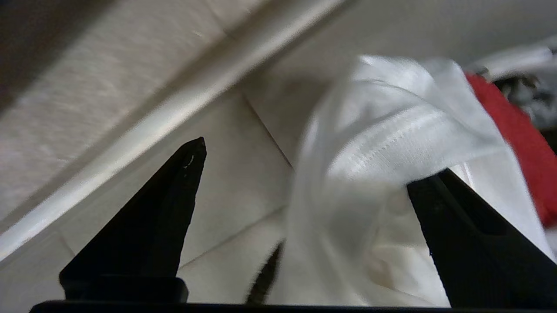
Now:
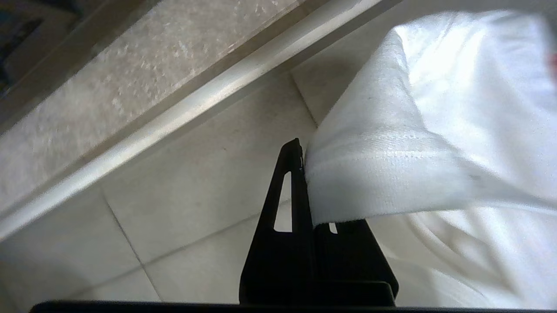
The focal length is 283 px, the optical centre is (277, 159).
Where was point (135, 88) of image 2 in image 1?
[65, 132]
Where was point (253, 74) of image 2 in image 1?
[203, 99]
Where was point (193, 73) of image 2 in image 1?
[123, 111]
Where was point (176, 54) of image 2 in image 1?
[103, 93]
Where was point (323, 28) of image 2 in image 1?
[266, 48]
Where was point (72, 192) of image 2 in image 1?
[24, 240]
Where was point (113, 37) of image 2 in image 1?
[32, 81]
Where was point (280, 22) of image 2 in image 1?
[209, 52]
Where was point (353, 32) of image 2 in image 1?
[300, 48]
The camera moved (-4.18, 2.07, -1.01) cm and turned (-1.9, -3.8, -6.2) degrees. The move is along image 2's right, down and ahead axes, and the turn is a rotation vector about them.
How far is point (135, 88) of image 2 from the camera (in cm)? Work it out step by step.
In image 1: (65, 132)
Lens distortion: small
With the camera's turn undone = (65, 132) rotated by (1.9, 3.8, 6.2) degrees = (96, 103)
Parallax in x = 96 - 135 = -39 px
Pixels from centre = 96 - 277 = -181 px
Depth = (focal length · move right - pixels from centre · move ahead) / parallax = (283 · (-4.18) - (-181) · (-1.01)) / (-39) = (-1182.94 - 182.81) / (-39) = -1365.75 / (-39) = 35.0 cm
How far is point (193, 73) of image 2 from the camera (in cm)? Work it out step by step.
In image 1: (123, 111)
Lens distortion: small
With the camera's turn undone = (123, 111) rotated by (1.9, 3.8, 6.2) degrees = (152, 88)
Parallax in x = 152 - 193 = -41 px
Pixels from centre = 152 - 277 = -125 px
Depth = (focal length · move right - pixels from centre · move ahead) / parallax = (283 · (-4.18) - (-125) · (-1.01)) / (-41) = (-1182.94 - 126.25) / (-41) = -1309.19 / (-41) = 31.9 cm
